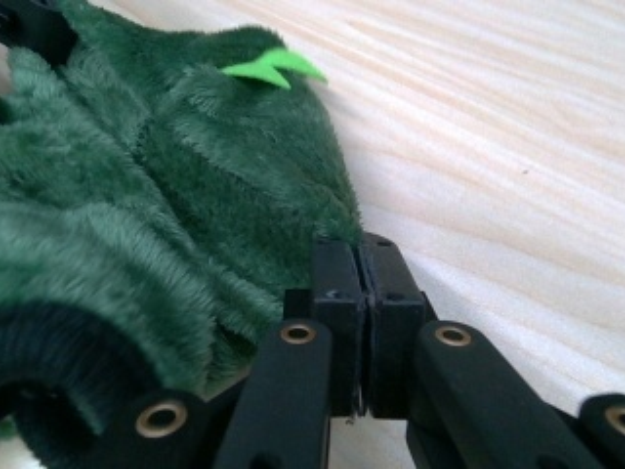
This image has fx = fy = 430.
Any idea how far the spot at pixel [368, 92] is from the spot at pixel [424, 411] (millimeters)?
=> 134 millimeters or so.
Seen from the camera, which is farther off, the spot at pixel [368, 92] or the spot at pixel [424, 411]?
=> My answer is the spot at pixel [368, 92].
Depth difference? the spot at pixel [55, 42] vs. the spot at pixel [600, 331]. Give it in millimeters.
=> 24 millimeters, approximately.
Distance from the spot at pixel [67, 374] to the spot at pixel [104, 335] (millimeters)?
=> I'd say 11 millimeters.
What's the distance to the spot at pixel [104, 335] from the camera position (millimeters)?
=> 76 millimeters from the camera.
How much is the distance from the spot at pixel [600, 331] to the spot at pixel [122, 428] (millimeters)?
=> Around 122 millimeters, point to point.
please estimate depth for the spot at pixel [122, 428]
Give it in millimeters.
=> I'd estimate 51 millimeters.
